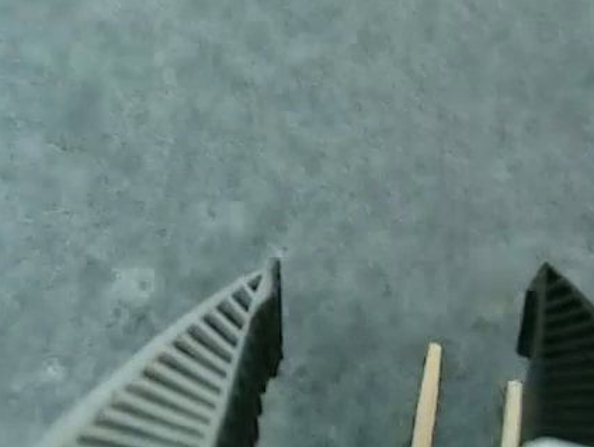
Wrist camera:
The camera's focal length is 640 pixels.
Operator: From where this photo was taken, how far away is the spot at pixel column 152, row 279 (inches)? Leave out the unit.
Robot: 7.1
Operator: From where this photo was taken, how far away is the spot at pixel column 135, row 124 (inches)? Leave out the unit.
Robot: 7.5
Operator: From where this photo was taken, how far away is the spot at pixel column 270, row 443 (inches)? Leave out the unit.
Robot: 7.0
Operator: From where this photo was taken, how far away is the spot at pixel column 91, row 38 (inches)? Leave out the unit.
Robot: 7.7
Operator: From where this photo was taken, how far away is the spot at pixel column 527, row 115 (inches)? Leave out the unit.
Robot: 9.1
